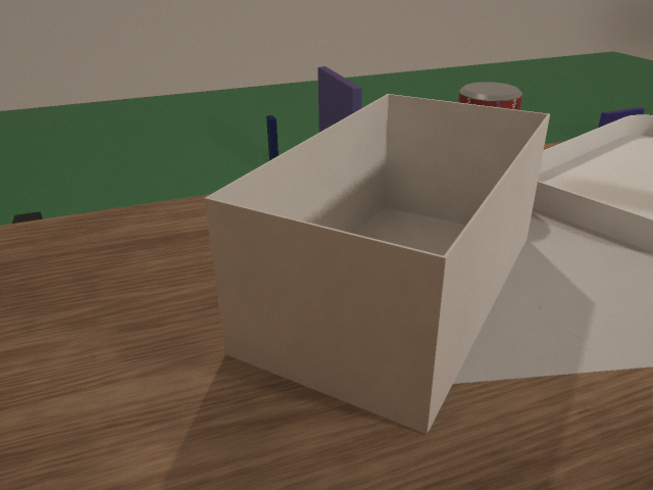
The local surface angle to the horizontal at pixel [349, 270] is 90°.
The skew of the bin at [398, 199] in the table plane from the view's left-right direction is 61°.
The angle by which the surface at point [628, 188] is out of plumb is 90°.
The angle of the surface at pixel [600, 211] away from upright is 0°.
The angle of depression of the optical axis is 29°.
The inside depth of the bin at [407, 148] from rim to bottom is 126 mm.
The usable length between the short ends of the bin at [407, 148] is 282 mm.
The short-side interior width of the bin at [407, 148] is 155 mm.
